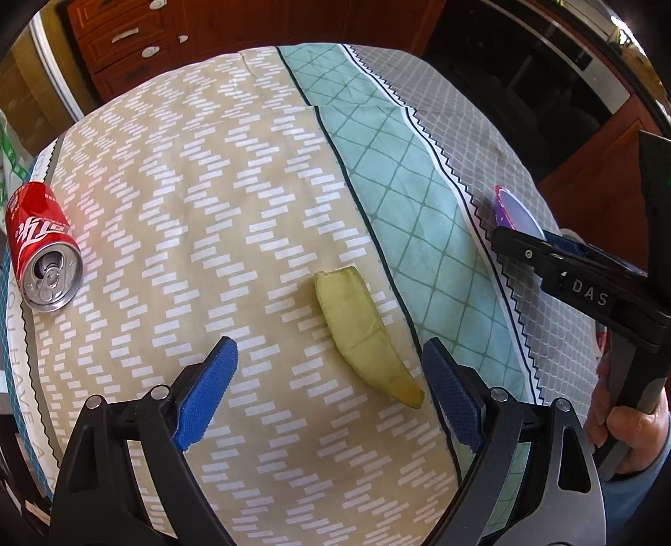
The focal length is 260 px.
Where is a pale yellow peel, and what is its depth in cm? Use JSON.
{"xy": [360, 336], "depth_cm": 12.0}
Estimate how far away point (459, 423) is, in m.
0.069
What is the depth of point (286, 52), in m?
0.191
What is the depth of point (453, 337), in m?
0.132
